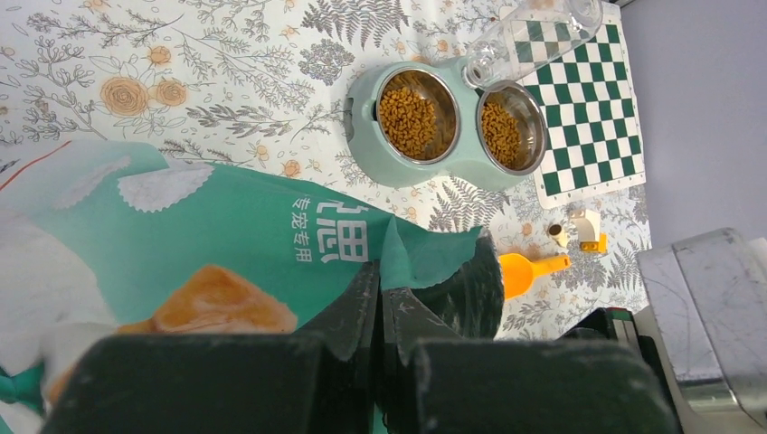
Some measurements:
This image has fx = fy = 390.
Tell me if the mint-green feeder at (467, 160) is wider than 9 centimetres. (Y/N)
Y
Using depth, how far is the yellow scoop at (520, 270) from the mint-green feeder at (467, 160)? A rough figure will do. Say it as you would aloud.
seventeen centimetres
